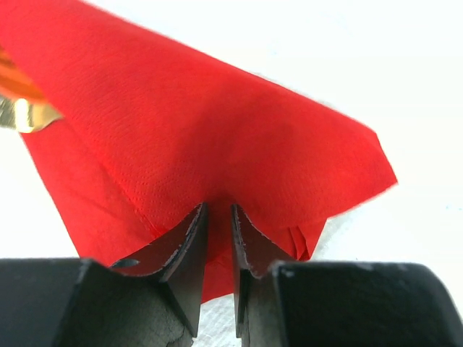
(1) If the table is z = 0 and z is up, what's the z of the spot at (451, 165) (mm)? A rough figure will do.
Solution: 0 millimetres
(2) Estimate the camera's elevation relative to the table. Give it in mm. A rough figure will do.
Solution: 149 millimetres
